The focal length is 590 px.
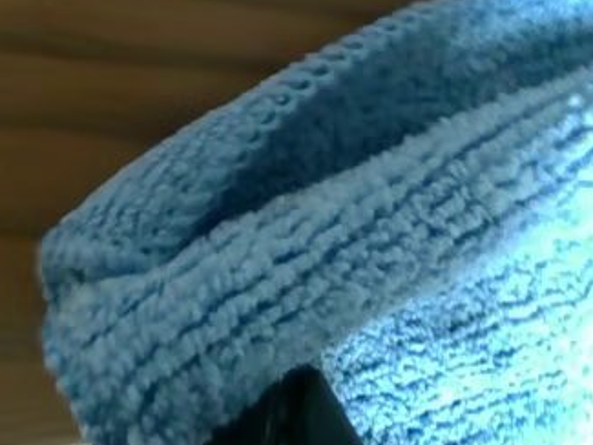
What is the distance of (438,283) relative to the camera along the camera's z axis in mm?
90

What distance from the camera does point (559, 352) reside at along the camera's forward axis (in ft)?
0.35

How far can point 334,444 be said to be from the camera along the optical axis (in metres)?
0.07

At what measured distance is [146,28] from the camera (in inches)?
3.18

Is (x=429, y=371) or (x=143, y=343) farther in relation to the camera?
(x=429, y=371)

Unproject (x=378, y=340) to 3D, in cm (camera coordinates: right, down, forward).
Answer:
(1.3, 1.8, 9.3)

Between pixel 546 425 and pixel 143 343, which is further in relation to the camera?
pixel 546 425

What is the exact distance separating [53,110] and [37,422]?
0.148ft

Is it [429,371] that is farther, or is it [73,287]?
[429,371]

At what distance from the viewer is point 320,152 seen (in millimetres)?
86

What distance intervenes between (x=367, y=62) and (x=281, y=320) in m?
0.04

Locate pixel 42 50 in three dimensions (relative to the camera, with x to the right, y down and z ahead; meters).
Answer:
(-0.034, -0.023, 0.076)

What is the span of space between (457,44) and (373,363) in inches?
2.03

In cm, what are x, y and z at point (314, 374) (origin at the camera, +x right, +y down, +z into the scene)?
(0.3, 2.3, 9.1)

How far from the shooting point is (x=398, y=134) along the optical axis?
92mm

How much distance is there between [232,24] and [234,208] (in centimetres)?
2.7

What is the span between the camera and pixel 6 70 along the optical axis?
7.5cm

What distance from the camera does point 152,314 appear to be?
0.07 m

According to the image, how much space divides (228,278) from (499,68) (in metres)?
0.06

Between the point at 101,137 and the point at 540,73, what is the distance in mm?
72

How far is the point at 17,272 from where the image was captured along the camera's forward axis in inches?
3.17
